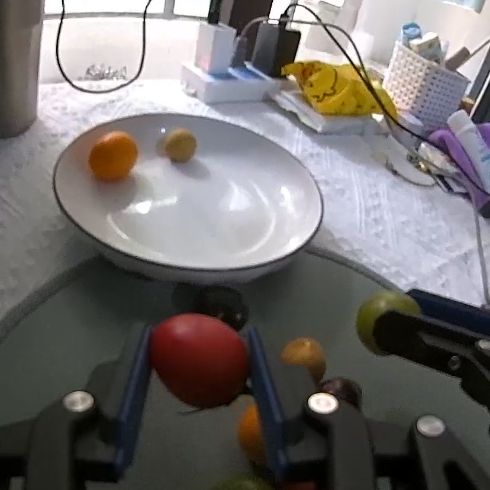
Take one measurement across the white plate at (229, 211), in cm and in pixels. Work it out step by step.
Actual size ≈ 16.8 cm
Edge pixels: (53, 185), (324, 211)
Size in pixels = √((324 - 53)² + (211 - 185)²) = 272 px
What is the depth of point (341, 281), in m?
0.225
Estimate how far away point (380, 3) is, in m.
1.575
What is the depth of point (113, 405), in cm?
7.8
